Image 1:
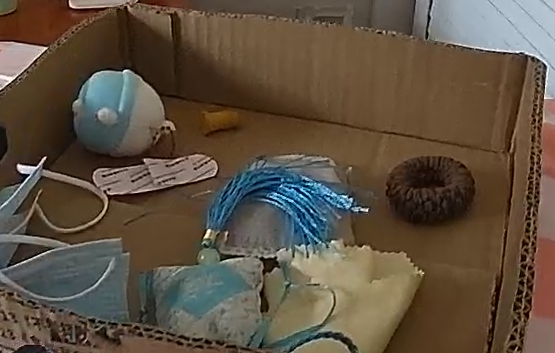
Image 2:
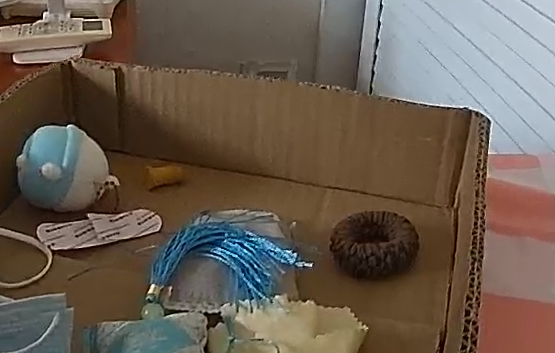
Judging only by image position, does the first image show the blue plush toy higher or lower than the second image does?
higher
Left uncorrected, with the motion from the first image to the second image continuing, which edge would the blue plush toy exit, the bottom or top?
bottom
